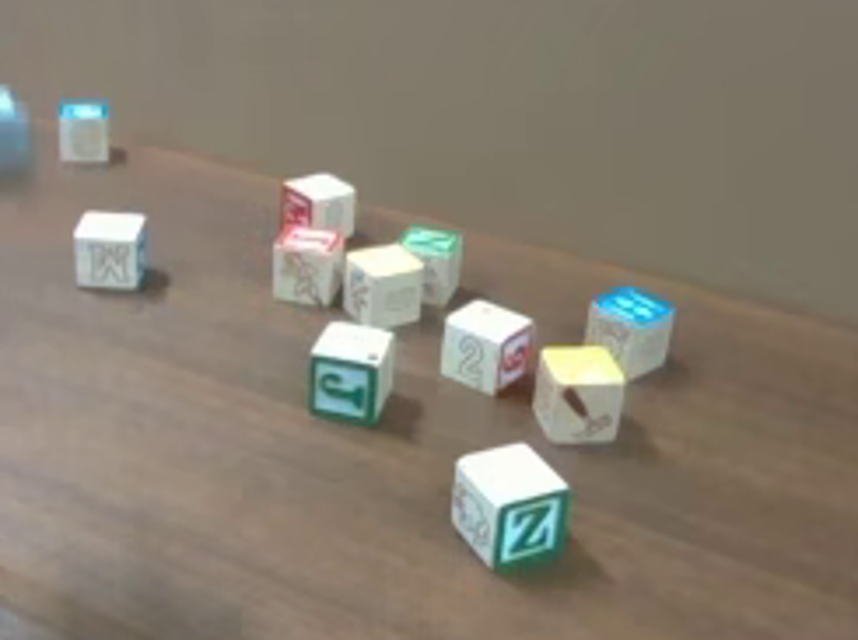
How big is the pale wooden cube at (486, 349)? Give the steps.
Physical span: about 4.1 cm
Opposite edges: (486, 302), (486, 393)
Apparent span = 393 - 302 = 91 px
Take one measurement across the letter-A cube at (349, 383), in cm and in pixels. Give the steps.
Physical span: about 4.0 cm
Opposite edges: (343, 421), (359, 328)
Apparent span = sqrt((359 - 343)^2 + (421 - 328)^2) = 94 px
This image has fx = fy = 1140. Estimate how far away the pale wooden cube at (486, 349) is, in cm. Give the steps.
Distance from the camera = focal length * physical span / apparent span = 1140 * 4.1 / 91 = 51.4 cm
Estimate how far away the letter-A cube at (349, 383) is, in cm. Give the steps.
Distance from the camera = focal length * physical span / apparent span = 1140 * 4.0 / 94 = 48.5 cm
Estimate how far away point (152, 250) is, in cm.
61.7
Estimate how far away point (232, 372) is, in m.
0.507
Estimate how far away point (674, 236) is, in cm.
64.3
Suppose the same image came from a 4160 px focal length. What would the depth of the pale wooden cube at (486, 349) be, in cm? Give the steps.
Distance from the camera = focal length * physical span / apparent span = 4160 * 4.1 / 91 = 187.4 cm
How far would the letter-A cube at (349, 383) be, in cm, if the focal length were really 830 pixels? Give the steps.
Distance from the camera = focal length * physical span / apparent span = 830 * 4.0 / 94 = 35.3 cm
